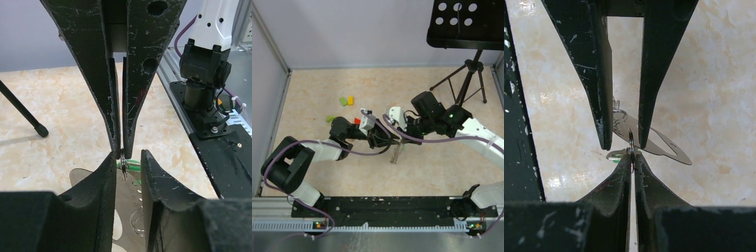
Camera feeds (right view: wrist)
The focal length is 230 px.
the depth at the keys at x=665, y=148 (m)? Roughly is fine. Somewhere near 0.34 metres.
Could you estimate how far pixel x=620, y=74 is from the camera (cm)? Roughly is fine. The camera is 33 centimetres from pixel x=620, y=74.
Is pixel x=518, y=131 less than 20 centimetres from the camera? no
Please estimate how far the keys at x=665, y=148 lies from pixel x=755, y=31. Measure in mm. Somewhere around 212 millimetres.
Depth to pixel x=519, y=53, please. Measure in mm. Somewhere near 330 millimetres.
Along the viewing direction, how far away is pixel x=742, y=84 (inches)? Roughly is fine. Somewhere near 13 inches.
